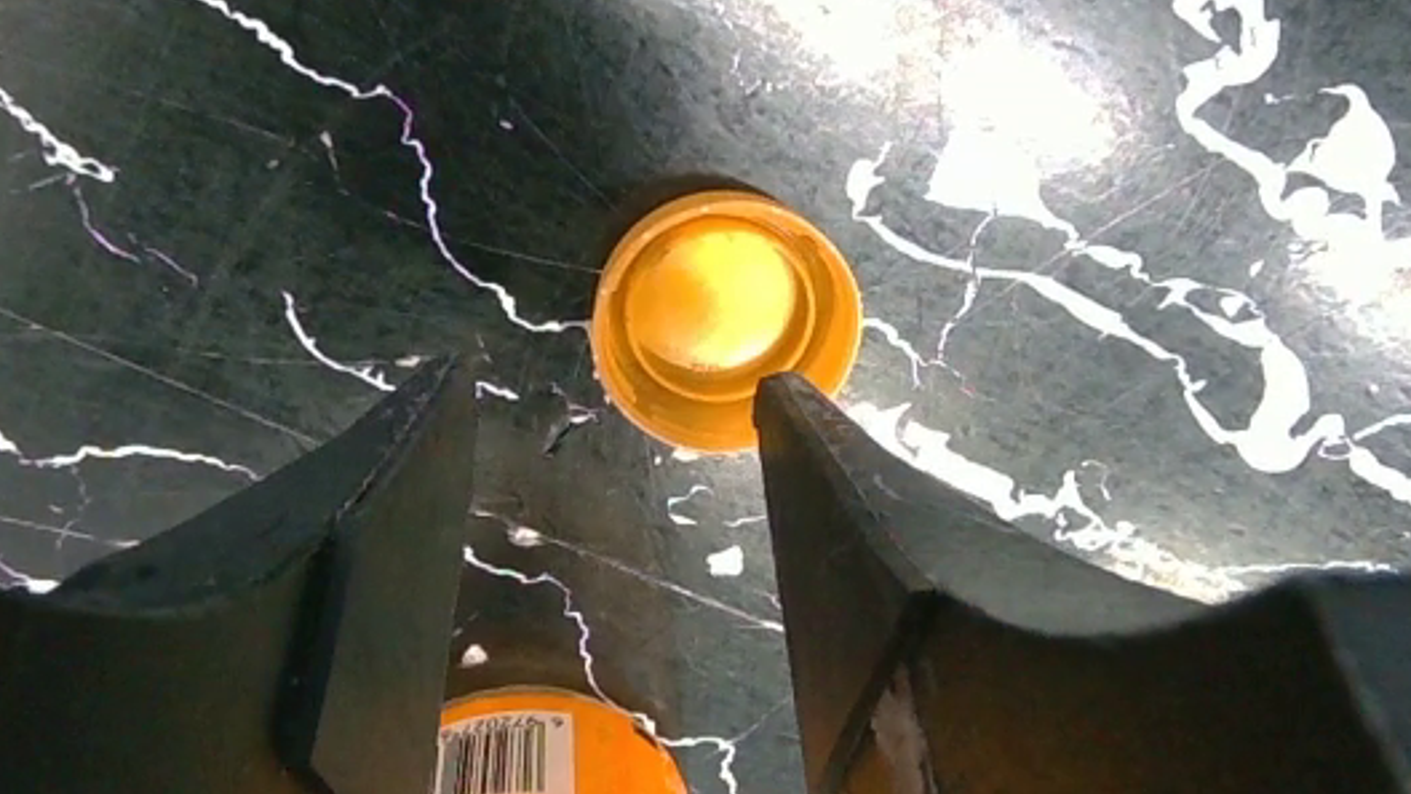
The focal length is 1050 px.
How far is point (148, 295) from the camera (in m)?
0.162
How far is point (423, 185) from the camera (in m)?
0.160
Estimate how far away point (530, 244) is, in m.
0.164
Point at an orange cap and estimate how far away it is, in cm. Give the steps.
Location: (725, 290)
Opposite edges: (607, 388), (832, 244)
Apparent size = sqrt((832 - 607)^2 + (388 - 244)^2) = 267 px
Physical size ≈ 4.2 cm
Depth = focal length * physical size / apparent size = 1050 * 4.2 / 267 = 16.5 cm
